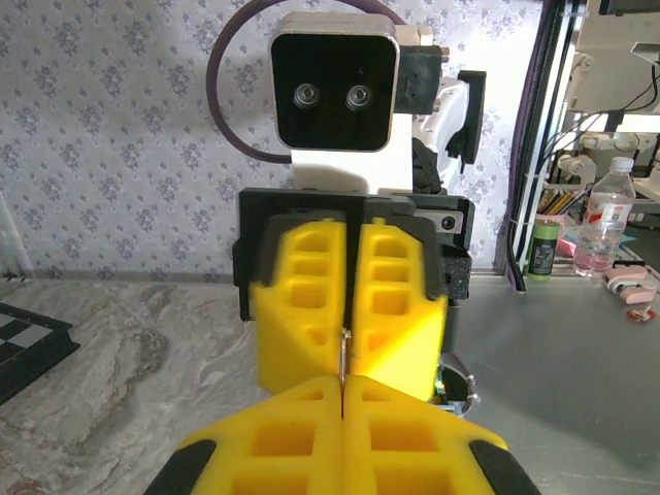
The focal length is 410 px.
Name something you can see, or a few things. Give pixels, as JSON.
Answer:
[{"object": "thin metal keyring", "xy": [343, 357]}]

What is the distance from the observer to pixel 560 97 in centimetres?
62.5

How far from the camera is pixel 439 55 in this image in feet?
0.454

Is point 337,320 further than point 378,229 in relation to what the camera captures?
No

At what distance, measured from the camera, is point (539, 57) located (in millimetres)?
613

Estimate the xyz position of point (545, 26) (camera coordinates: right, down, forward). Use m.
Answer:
(0.315, -0.333, 0.600)

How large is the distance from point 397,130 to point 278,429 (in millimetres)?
125

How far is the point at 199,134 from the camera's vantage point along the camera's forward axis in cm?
72.2

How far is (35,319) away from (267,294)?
0.671 metres

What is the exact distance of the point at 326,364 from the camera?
0.096m

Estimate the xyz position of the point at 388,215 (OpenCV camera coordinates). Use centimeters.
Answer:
(1.9, -1.2, 14.8)

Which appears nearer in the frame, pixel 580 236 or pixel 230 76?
pixel 230 76

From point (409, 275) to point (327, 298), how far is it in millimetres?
26

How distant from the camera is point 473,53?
0.637 m

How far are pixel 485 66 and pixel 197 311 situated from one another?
2.053 ft

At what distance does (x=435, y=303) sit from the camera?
11.1 cm

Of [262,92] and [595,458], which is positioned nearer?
[595,458]

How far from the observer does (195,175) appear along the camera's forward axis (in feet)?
2.487
